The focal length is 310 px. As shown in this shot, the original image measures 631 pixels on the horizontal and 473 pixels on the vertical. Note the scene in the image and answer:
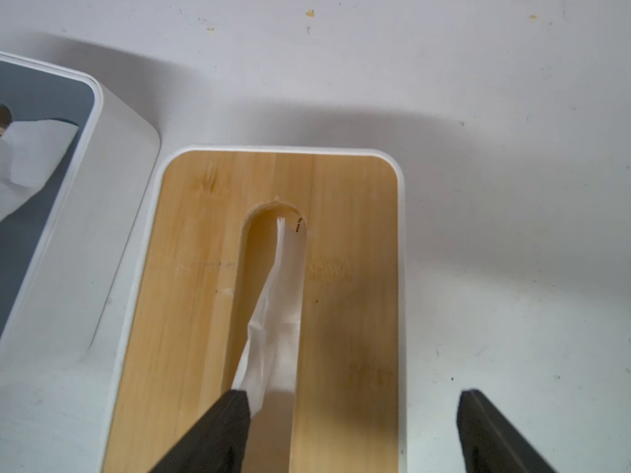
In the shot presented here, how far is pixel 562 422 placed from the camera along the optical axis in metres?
0.198

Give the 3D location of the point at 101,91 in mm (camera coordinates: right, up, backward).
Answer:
(-123, 79, -194)

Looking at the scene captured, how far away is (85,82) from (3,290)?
0.383 feet

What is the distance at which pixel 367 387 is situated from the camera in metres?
0.117

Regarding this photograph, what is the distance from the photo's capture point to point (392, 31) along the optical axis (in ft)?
0.830

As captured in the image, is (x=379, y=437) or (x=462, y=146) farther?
(x=462, y=146)

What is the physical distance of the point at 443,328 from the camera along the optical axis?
21.6cm

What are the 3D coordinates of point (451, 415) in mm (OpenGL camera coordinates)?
(95, -116, -207)

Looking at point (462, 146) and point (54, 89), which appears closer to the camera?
point (54, 89)

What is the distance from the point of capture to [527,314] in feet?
0.691

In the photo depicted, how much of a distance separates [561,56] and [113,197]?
36.1 centimetres

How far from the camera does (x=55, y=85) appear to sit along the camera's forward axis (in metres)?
0.203

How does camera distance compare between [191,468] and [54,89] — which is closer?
[191,468]

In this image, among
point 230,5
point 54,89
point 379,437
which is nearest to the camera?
point 379,437

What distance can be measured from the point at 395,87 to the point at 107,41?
0.801ft

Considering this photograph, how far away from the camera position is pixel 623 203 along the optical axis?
0.700 feet

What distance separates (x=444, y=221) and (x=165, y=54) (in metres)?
0.261

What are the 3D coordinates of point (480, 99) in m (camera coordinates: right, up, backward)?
(0.136, 0.105, -0.237)

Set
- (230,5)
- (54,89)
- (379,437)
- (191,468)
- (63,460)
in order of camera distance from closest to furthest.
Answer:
(191,468) → (379,437) → (54,89) → (63,460) → (230,5)

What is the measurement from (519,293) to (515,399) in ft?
0.227

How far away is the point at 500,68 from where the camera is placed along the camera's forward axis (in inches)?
9.41

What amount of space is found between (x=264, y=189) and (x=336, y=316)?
5.8 centimetres

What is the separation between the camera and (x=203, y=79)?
26.3 cm
